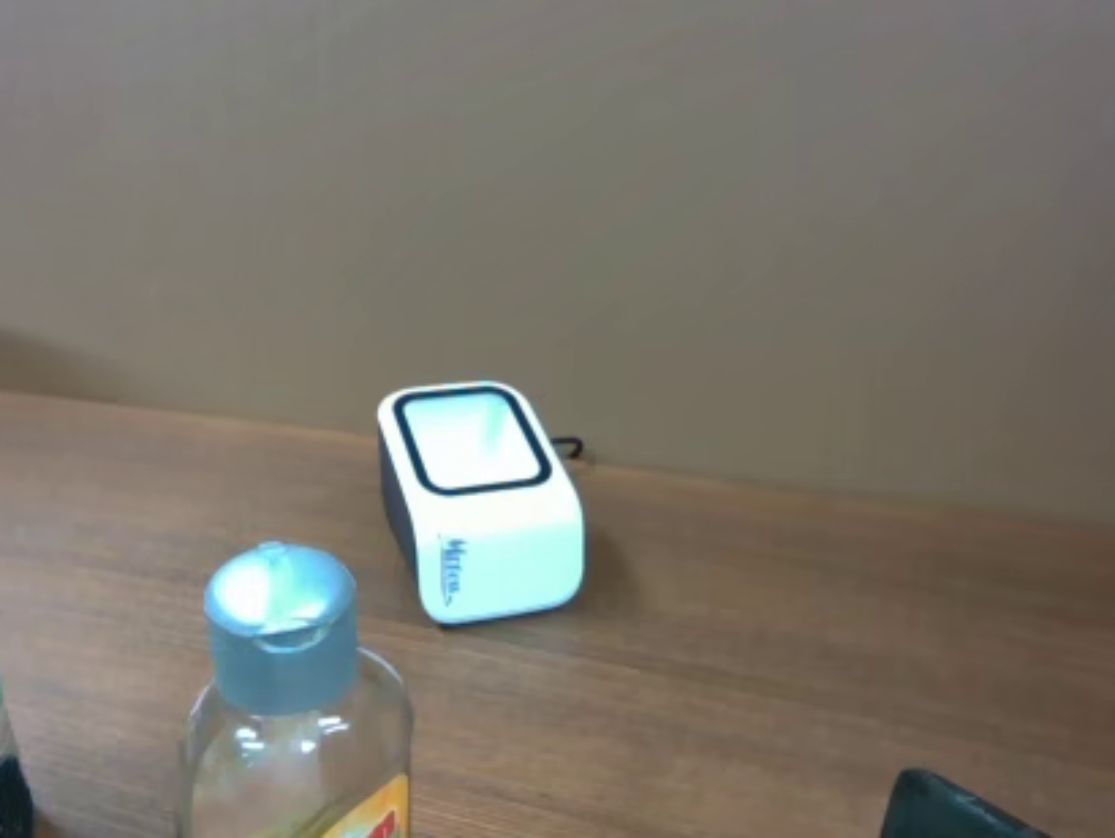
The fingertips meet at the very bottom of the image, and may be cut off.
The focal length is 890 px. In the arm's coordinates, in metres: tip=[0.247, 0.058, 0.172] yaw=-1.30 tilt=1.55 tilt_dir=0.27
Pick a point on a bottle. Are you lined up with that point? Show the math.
Bottle: at (292, 817)
Spot straight below the gripper: below the picture
Offset right in the picture ≈ -0.033 m
Offset up in the picture ≈ 0.067 m
Picture right, in the arm's axes = (cos(yaw), sin(yaw)) = (cos(-1.30), sin(-1.30)) = (0.267, -0.964)
Picture up, in the arm's axes = (-sin(yaw), cos(yaw)) = (0.964, 0.267)
Move = offset right × picture right + offset up × picture up = -0.033 × (0.267, -0.964) + 0.067 × (0.964, 0.267) = (0.056, 0.050) m
Goal = tip + move = (0.247, 0.058) + (0.056, 0.050) = (0.303, 0.108) m
Distance to move = √(0.056² + 0.050²) = 0.075 m
Lined up (within 0.02 m)? 0.075 ≥ 0.02, so no
